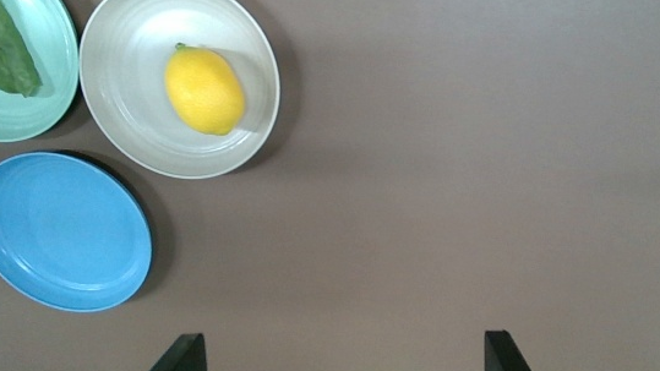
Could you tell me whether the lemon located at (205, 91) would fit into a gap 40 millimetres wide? No
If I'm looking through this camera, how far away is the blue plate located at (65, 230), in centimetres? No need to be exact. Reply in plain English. Seen from the camera, the blue plate located at (65, 230) lies at a depth of 54 centimetres.
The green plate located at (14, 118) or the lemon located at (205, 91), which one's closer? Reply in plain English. Of the lemon located at (205, 91) and the green plate located at (14, 118), nearest the camera position is the lemon.
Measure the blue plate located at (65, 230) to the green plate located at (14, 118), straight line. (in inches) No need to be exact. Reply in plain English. Straight-line distance, the blue plate located at (65, 230) to the green plate located at (14, 118): 5 inches.
